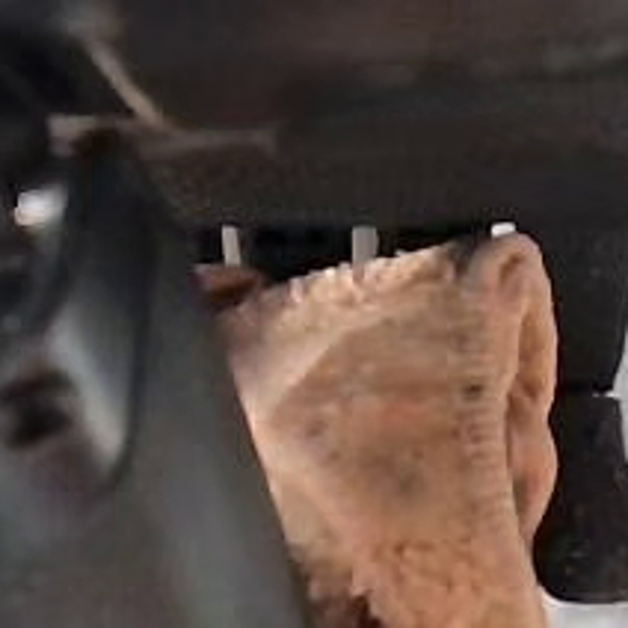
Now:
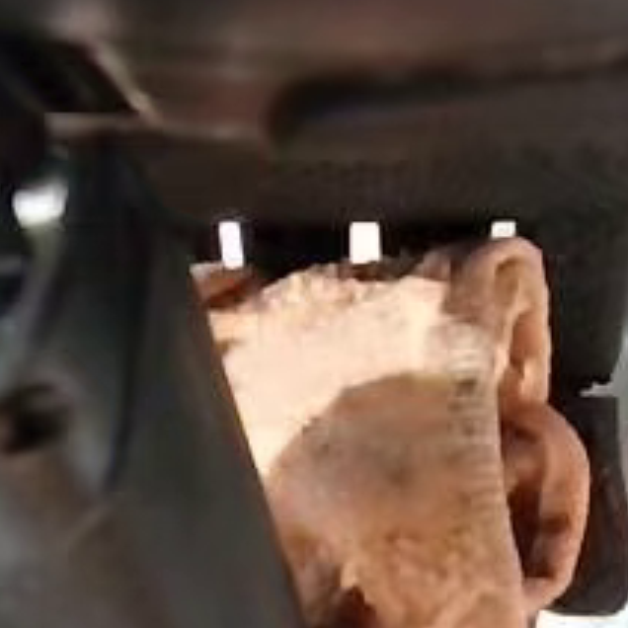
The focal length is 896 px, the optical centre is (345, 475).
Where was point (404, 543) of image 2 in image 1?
moved
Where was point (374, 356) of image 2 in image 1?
moved
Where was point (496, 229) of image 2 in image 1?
on the gripper
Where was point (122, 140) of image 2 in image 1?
on the gripper
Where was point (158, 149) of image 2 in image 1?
on the gripper
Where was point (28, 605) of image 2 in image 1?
on the gripper
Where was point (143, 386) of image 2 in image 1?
on the gripper
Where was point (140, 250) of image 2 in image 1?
on the gripper
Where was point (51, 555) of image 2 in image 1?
on the gripper
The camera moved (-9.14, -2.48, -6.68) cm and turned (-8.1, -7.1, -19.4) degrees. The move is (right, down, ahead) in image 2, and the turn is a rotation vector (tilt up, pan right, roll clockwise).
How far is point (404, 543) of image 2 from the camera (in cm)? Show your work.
Match in image 1: it moved, so can't triangulate
Depth by eye ≈ 9.0 cm
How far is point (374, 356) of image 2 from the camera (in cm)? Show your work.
Match in image 1: it moved, so can't triangulate
Depth by eye ≈ 9.8 cm
